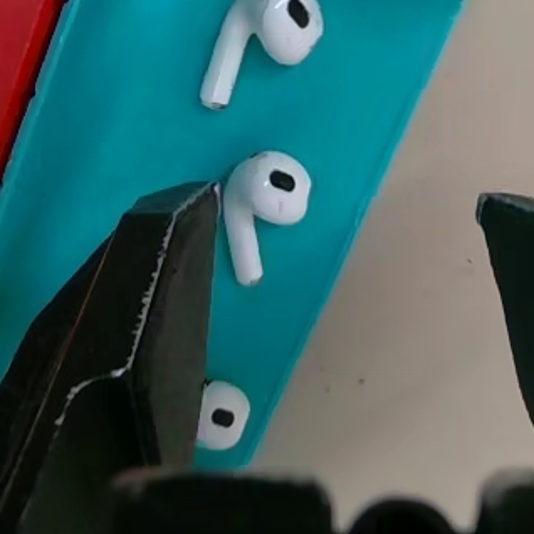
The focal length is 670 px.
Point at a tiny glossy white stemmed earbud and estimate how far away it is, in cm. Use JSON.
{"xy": [267, 187], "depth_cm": 13.3}
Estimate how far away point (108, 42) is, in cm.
13.1
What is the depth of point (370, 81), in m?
0.143
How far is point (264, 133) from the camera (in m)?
0.141
